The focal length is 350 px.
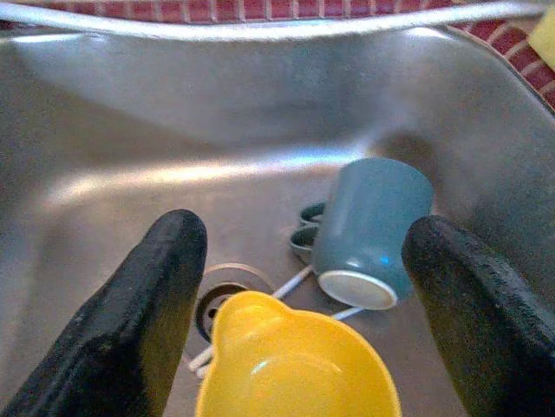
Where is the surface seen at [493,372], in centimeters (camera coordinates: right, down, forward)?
(3.9, 3.0, 6.4)

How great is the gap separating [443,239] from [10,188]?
0.302 metres

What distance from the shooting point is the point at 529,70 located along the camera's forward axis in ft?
0.692

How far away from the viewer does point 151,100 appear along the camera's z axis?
0.264 meters

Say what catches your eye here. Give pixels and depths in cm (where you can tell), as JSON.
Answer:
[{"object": "yellow cup", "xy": [295, 368]}, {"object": "blue mug", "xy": [374, 230], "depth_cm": 22.9}]

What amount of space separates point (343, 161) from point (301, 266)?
0.108 meters

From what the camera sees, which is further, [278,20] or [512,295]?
[278,20]

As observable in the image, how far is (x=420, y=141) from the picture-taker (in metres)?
0.300

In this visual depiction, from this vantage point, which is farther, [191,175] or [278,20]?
[191,175]

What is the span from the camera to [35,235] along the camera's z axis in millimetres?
282

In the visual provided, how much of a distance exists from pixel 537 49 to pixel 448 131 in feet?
0.262

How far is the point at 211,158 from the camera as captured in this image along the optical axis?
321 mm

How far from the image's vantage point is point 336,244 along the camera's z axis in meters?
0.240

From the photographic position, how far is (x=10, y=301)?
25.4cm

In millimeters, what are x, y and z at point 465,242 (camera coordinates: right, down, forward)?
(42, 8, 79)

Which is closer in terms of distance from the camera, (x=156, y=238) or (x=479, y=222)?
(x=156, y=238)

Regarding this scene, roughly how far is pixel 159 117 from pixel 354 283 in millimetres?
195

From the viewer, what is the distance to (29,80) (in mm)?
235
